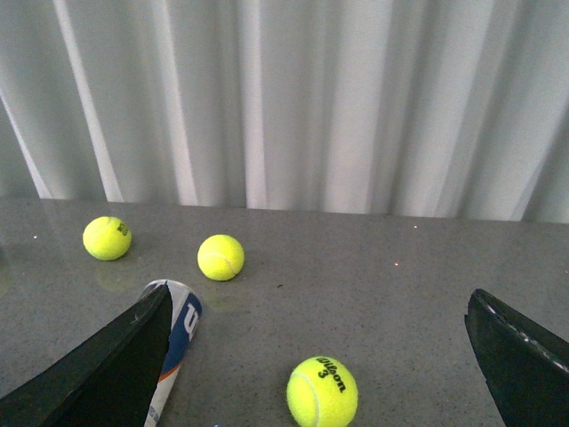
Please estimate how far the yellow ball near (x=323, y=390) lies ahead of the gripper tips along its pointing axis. 12.2 cm.
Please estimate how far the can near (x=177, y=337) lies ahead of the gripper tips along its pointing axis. 19.1 cm.
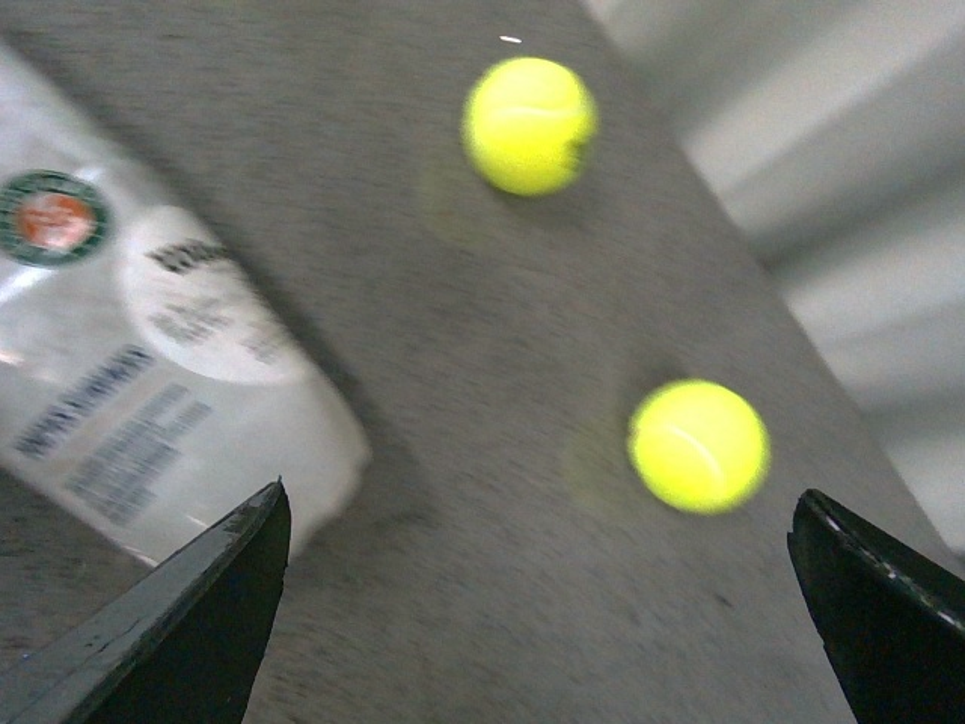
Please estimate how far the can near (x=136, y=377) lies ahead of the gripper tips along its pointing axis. 6.7 cm.
